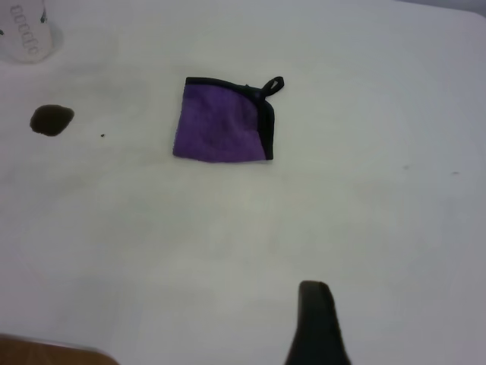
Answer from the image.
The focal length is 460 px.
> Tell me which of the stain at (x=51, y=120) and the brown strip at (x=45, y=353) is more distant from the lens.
In this photo, of the stain at (x=51, y=120) and the brown strip at (x=45, y=353), the more distant one is the stain.
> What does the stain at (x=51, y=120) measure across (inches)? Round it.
The stain at (x=51, y=120) has a width of 2in.
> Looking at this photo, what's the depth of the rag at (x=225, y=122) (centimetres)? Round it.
Seen from the camera, the rag at (x=225, y=122) lies at a depth of 57cm.
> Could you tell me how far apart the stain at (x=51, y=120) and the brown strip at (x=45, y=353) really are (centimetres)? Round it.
Measured point to point, the stain at (x=51, y=120) and the brown strip at (x=45, y=353) are 28cm apart.
